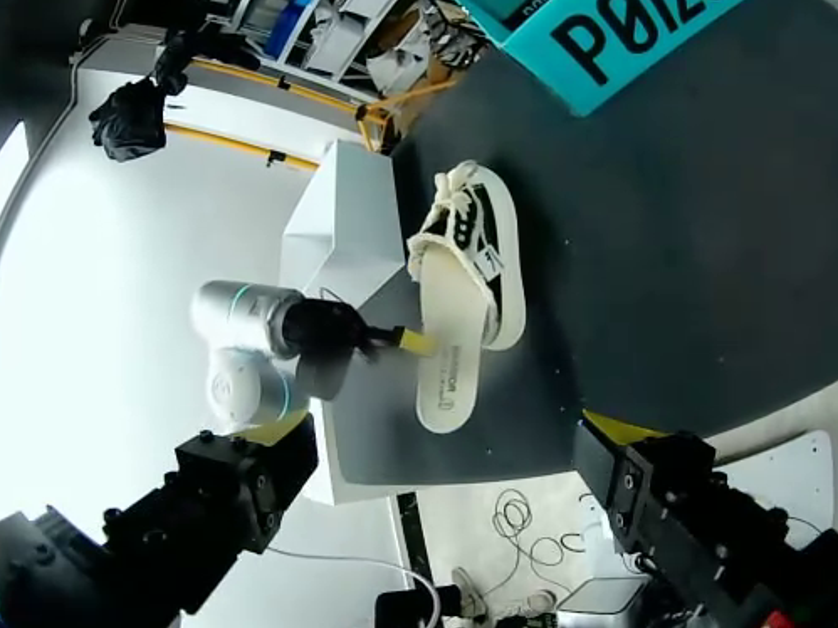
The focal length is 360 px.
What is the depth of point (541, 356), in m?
0.39
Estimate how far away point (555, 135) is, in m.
0.41
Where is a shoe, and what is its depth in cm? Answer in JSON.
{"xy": [477, 240], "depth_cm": 40.6}
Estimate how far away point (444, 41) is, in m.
1.48
